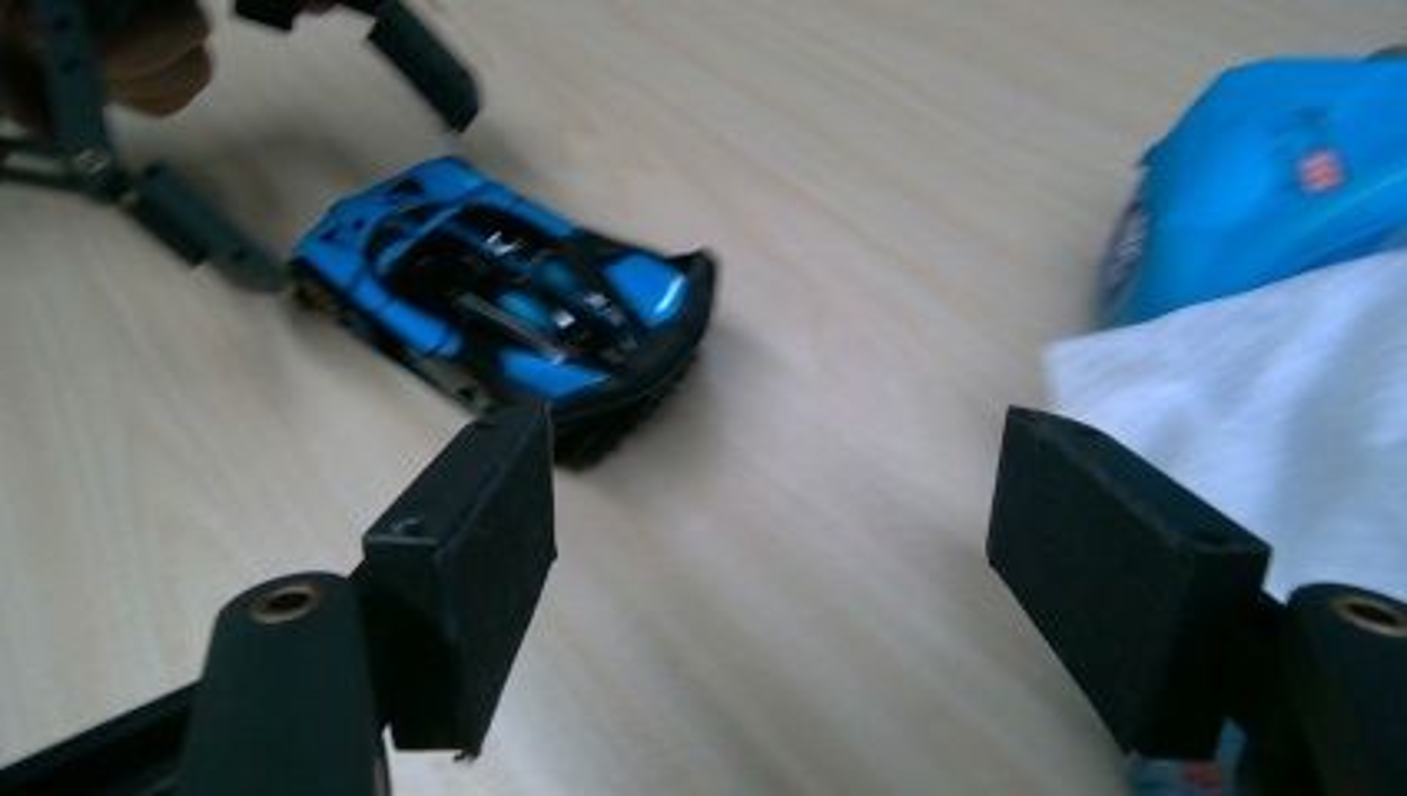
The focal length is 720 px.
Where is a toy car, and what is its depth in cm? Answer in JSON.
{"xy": [529, 310], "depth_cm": 19.7}
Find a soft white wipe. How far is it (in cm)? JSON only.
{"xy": [1249, 389], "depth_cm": 13.1}
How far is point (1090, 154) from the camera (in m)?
0.266
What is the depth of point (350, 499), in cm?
19.7
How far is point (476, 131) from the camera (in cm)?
29.7
